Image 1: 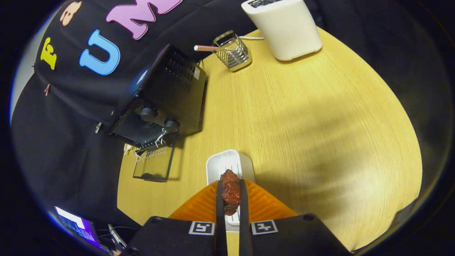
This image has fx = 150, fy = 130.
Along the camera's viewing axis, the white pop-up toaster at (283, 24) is 20.9 cm out.
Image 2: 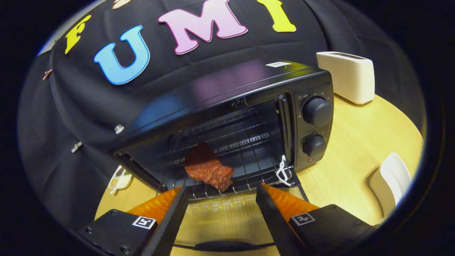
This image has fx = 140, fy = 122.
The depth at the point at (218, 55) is 56.8 cm.
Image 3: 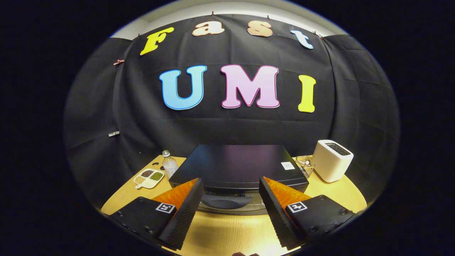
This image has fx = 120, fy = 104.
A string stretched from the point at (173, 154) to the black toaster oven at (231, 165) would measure 61.1 cm.
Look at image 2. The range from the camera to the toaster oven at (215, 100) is 14.0 cm.
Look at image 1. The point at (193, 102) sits 39.1 cm from the camera.
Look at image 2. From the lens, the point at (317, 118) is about 13.5 cm away.
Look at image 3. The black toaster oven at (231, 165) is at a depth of 29.7 cm.
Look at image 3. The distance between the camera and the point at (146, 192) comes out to 34.7 cm.
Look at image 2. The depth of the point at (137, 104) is 60.4 cm.
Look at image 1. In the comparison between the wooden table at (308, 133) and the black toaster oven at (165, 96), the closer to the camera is the wooden table.
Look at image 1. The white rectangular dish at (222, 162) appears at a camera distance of 26.6 cm.
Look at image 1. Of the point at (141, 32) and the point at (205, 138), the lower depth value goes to the point at (205, 138).
